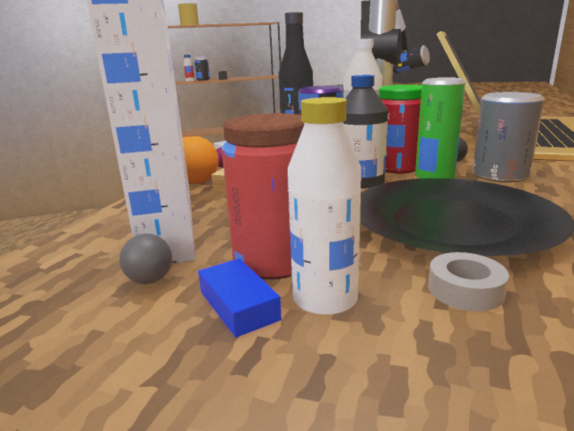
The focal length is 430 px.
- Tell me if the can located at (x=507, y=136) is farther away than the ball located at (x=145, y=259). Return JSON.
- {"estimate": true}
- In terms of distance to the camera, which is greater: point (x=225, y=256) or the jar located at (x=260, y=189)? Return JSON.
- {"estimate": "point (x=225, y=256)"}
- Work out how far point (x=438, y=265) is from the camera's viewpoint. I need it in centimetres. Return JSON.
- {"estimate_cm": 33.8}
- If you stretched a string from the can located at (x=507, y=136) straight to the jar located at (x=260, y=189), how long would it be? I need it in centimetres. Return JSON.
- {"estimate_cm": 38.4}
- Work out how far point (x=266, y=192) is from the ball located at (x=145, y=259). I need it in centimetres. Return JSON.
- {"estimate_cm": 11.2}
